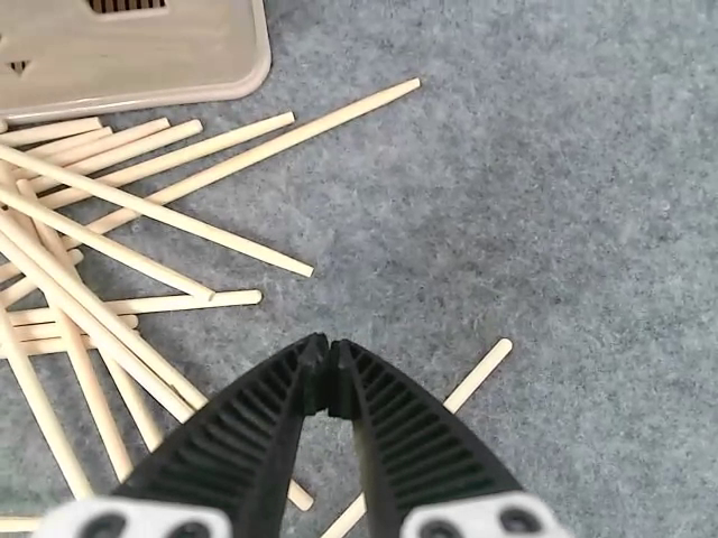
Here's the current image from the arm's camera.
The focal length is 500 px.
From where this photo was taken, how far away is pixel <541, 230>?
=> Its depth is about 21.6 cm.
What's the depth to pixel <220, 138>?
=> Depth: 20.6 cm.
Pick the nearer of pixel <36, 361> and pixel <585, 46>.
=> Pixel <36, 361>, I think.
How far is it from pixel <541, 230> over to pixel <585, 46>?
=> 8.9 cm or so.
What depth would a depth sensor at the camera report for pixel <656, 463>?
=> 20.7 cm, roughly.
Estimate the real-world distance between pixel <422, 39> and pixel <656, 463>.
=> Best guess: 20.4 cm.
Between pixel <310, 84> and pixel <220, 138>, how far is it?
=> Roughly 4.5 cm in a straight line.
Let me know the depth of pixel <422, 39>.
=> Maybe 22.4 cm.
